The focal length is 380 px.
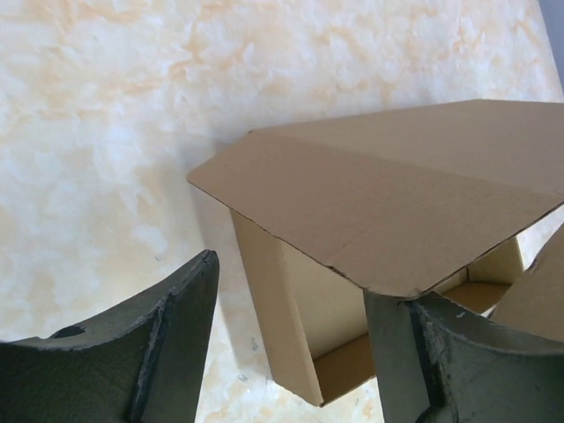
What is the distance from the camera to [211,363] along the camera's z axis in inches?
10.84

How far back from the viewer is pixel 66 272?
0.785 ft

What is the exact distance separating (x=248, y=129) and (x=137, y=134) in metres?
0.086

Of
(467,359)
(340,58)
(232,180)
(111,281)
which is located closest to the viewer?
(467,359)

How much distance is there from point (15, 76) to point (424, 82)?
379mm

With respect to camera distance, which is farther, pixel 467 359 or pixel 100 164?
pixel 100 164

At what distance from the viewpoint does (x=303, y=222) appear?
161 mm

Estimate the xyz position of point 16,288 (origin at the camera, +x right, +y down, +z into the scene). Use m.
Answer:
(-0.157, 0.046, 0.226)

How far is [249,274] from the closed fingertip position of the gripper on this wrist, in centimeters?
14.6

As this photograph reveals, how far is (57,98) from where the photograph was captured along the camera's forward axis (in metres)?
0.248

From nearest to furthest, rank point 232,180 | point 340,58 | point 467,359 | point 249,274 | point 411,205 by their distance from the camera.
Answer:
point 467,359 → point 411,205 → point 232,180 → point 249,274 → point 340,58

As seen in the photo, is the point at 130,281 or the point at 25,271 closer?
the point at 25,271

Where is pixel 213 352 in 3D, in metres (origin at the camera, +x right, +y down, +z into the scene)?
(-0.049, 0.102, 0.277)

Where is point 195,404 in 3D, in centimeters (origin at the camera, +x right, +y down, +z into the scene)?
(-2.6, 5.8, 11.5)

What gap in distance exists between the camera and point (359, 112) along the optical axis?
370 millimetres

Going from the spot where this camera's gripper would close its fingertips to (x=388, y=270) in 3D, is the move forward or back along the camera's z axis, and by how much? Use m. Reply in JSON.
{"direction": "back", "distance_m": 0.031}

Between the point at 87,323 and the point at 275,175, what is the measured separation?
5.53 inches

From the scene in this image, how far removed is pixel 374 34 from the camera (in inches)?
15.46

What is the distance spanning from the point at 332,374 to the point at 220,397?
3.36 inches

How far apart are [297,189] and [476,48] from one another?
1.397 ft

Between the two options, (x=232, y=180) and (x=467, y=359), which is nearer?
(x=467, y=359)

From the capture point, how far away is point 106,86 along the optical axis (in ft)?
0.861

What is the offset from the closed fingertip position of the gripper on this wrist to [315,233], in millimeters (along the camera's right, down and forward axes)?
(10, -11, 2)

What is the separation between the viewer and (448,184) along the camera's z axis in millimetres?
149

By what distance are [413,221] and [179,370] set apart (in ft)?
0.299

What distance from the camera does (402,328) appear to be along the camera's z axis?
0.097m

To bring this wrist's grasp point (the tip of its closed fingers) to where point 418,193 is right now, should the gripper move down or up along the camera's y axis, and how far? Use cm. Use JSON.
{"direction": "up", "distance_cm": 2.7}
